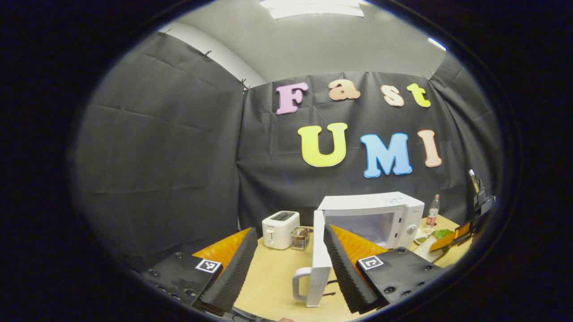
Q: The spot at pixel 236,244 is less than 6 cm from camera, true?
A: no
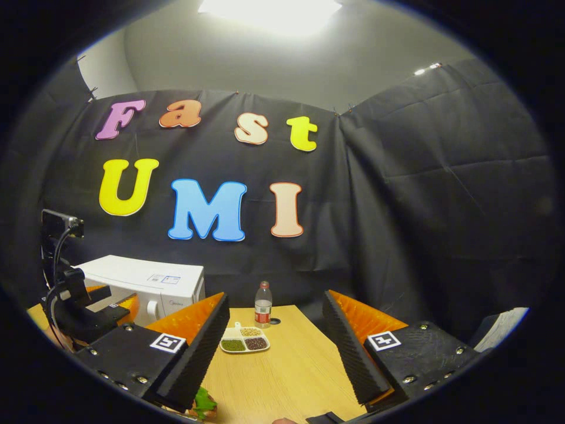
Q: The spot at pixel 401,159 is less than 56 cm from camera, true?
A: no
